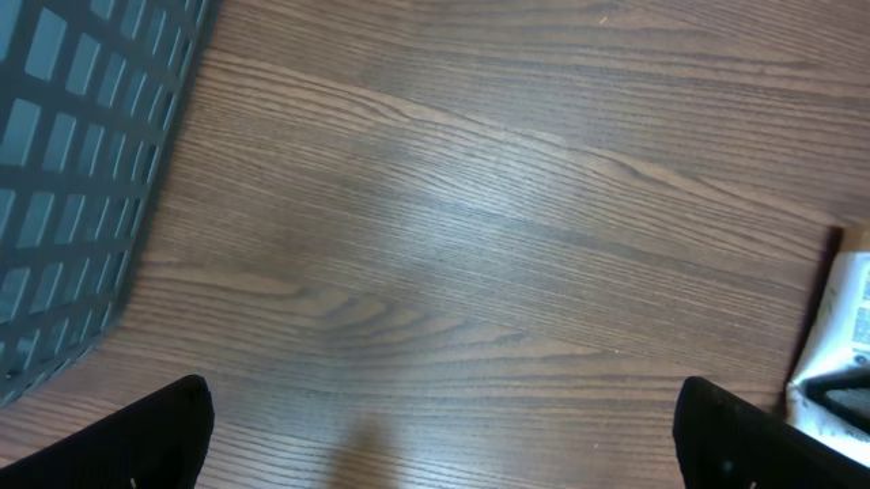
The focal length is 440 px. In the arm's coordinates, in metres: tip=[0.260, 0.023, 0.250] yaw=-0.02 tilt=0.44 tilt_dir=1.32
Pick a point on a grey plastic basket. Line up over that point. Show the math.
Grey plastic basket: at (101, 56)
Where the gripper would land: (400, 280)
Error right in the picture ≈ -0.142 m
Error up in the picture ≈ 0.117 m
Picture right, in the arm's axes = (cos(yaw), sin(yaw)) = (cos(-0.02), sin(-0.02)) = (1.000, -0.020)
Picture up, in the arm's axes = (-sin(yaw), cos(yaw)) = (0.020, 1.000)
Move = error right × picture right + error up × picture up = -0.142 × (1.000, -0.020) + 0.117 × (0.020, 1.000) = (-0.140, 0.120) m
Target = tip + move = (0.260, 0.023) + (-0.140, 0.120) = (0.120, 0.143) m
Length of the move = √((-0.140)² + 0.120²) = 0.184 m
Lined up already (within 0.02 m)? 0.184 ≥ 0.02, so no
